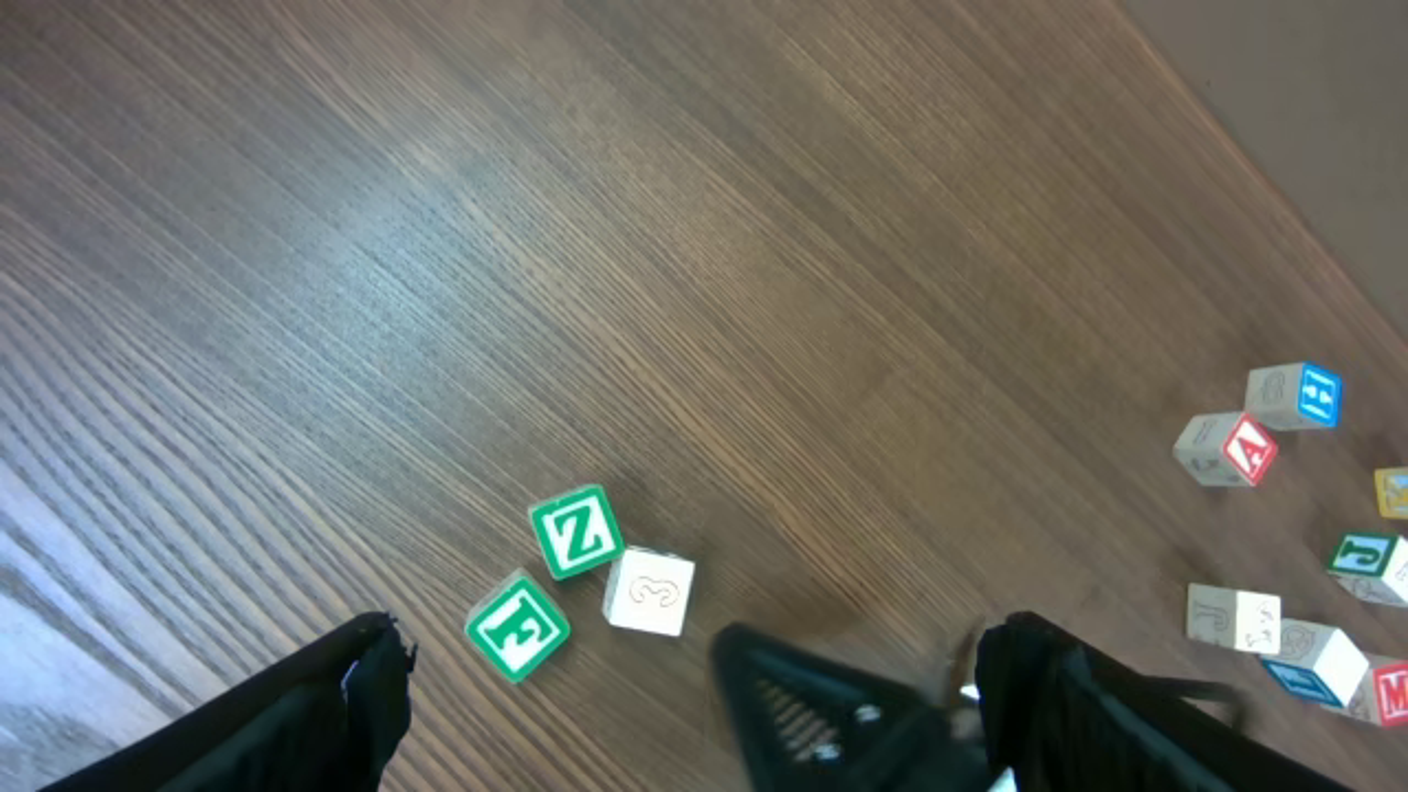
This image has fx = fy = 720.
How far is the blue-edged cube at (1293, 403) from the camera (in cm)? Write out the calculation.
True span ≈ 3.7 cm
Edge pixels: (1293, 364), (1293, 430)
Apparent span = 430 − 364 = 66 px
Distance = focal length × true span / apparent span = 720 × 3.7 / 66 = 40.4 cm
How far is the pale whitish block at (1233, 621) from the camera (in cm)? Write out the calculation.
True span ≈ 3.1 cm
Edge pixels: (1229, 648), (1238, 590)
Apparent span = √((1238 − 1229)² + (648 − 590)²) = 59 px
Distance = focal length × true span / apparent span = 720 × 3.1 / 59 = 37.8 cm
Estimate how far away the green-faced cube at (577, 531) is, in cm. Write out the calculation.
True span ≈ 2.9 cm
Edge pixels: (541, 545), (613, 518)
Apparent span = √((613 − 541)² + (545 − 518)²) = 77 px
Distance = focal length × true span / apparent span = 720 × 2.9 / 77 = 27.1 cm
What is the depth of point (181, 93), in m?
0.29
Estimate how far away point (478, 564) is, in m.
0.30
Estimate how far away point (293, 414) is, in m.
0.28
